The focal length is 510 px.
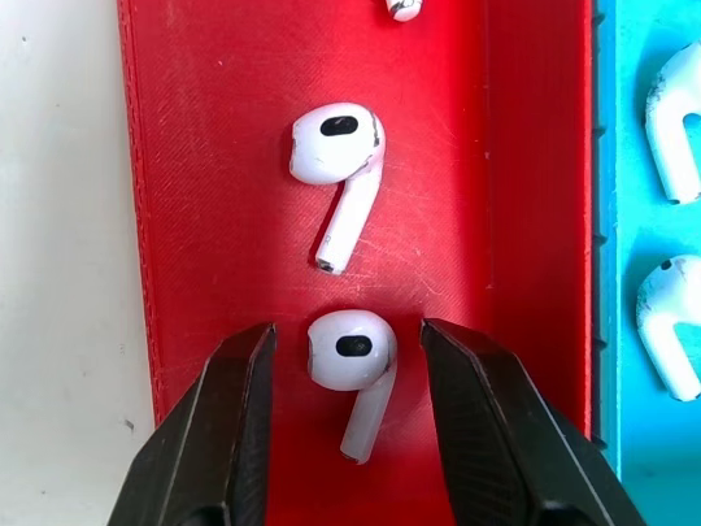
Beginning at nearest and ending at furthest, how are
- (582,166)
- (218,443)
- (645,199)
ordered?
(218,443), (582,166), (645,199)

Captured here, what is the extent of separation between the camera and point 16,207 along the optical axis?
0.10m

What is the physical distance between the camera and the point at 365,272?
0.358ft

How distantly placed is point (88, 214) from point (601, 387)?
10.3cm

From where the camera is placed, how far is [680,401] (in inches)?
4.95

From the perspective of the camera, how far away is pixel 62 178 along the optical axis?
0.10 metres

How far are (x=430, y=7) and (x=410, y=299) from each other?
62mm

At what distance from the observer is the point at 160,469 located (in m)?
0.06

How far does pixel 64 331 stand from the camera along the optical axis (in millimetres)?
103

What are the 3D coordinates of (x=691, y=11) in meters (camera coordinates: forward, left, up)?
(0.123, -0.078, 0.058)

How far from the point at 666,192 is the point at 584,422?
0.209ft

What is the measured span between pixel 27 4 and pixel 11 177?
3.4 centimetres

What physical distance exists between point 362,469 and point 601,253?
6.3 cm

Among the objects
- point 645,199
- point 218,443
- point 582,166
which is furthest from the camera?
point 645,199

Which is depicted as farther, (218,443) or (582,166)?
(582,166)

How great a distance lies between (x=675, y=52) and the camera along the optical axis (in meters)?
0.12

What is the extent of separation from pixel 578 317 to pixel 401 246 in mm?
37

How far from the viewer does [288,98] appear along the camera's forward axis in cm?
10.6

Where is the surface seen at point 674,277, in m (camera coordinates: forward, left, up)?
(0.113, -0.069, -0.003)

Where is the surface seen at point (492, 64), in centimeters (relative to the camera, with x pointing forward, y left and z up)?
(11.2, -3.0, 4.3)

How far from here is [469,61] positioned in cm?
11.3

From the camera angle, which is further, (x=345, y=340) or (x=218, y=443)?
(x=345, y=340)
